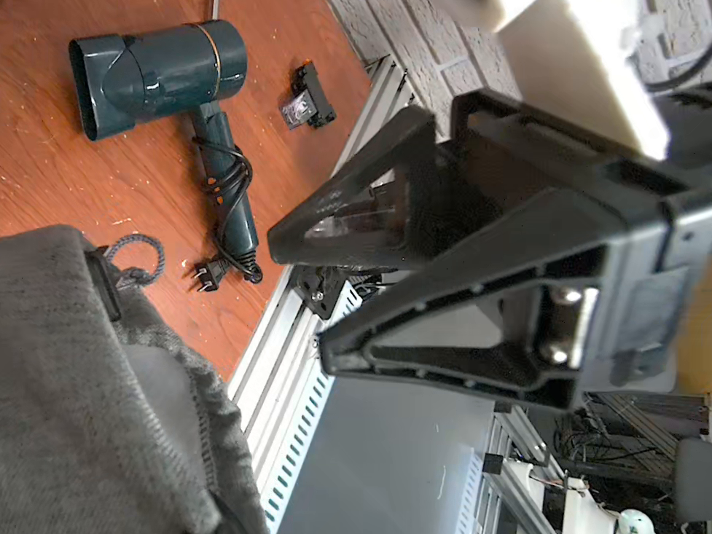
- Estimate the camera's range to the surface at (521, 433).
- ~36.3 in.
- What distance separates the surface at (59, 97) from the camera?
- ~13.3 in.
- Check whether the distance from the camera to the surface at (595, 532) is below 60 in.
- Yes.
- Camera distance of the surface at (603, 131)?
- ~6.7 in.
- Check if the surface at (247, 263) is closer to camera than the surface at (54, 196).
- No.
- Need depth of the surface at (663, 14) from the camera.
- ~26.5 in.
